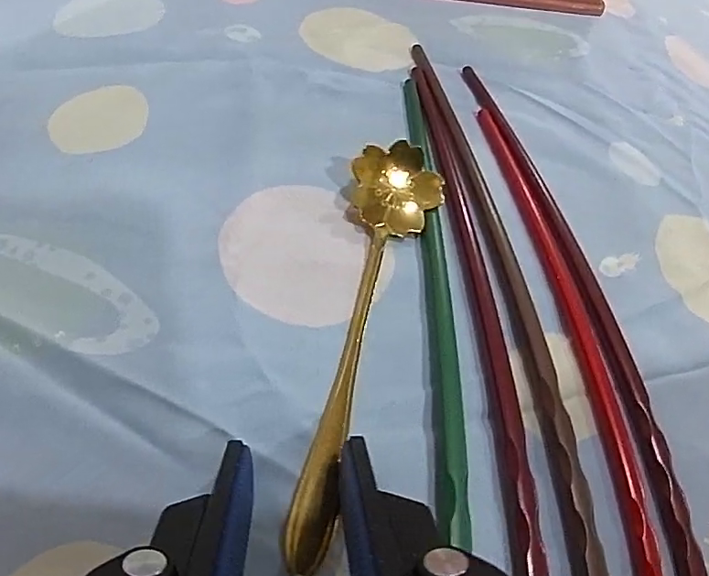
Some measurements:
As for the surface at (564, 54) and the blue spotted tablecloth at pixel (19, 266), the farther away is the surface at (564, 54).
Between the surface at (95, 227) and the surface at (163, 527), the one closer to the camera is the surface at (163, 527).
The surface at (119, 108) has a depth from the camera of 17.2 cm.
